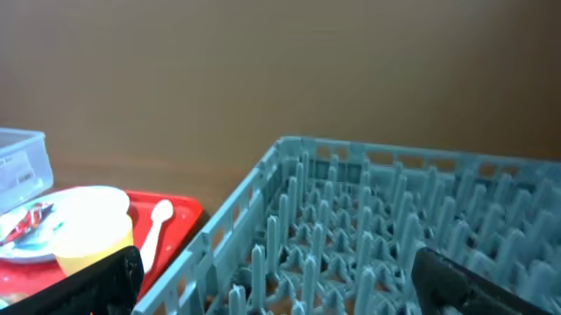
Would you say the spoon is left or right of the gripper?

left

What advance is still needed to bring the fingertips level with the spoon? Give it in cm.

31.9 cm

